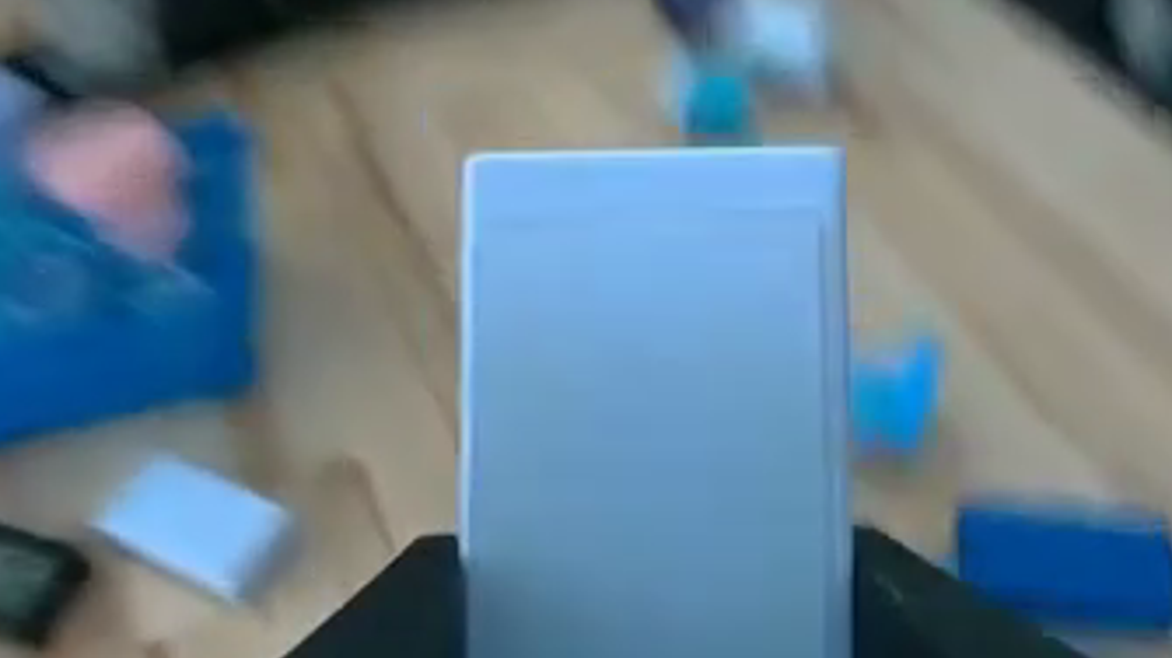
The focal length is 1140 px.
Suppose one were moved onto the camera's line of sight to the other, both keeping their distances. Which of the pale white-blue rectangular block at column 652, row 260 or the white block at column 183, row 516 would do the blocking? Answer: the pale white-blue rectangular block
If a background remover erased everything farther away than the nearer of the pale white-blue rectangular block at column 652, row 260 and the white block at column 183, row 516, would the pale white-blue rectangular block at column 652, row 260 be erased? Answer: no
Nudge the pale white-blue rectangular block at column 652, row 260 a little leftward in the picture: are the white block at column 183, row 516 and the pale white-blue rectangular block at column 652, row 260 then closer together or further apart? Answer: closer together
Starting at the pale white-blue rectangular block at column 652, row 260 in the picture, which direction, right or left, leads horizontally to the white block at column 183, row 516? Answer: left
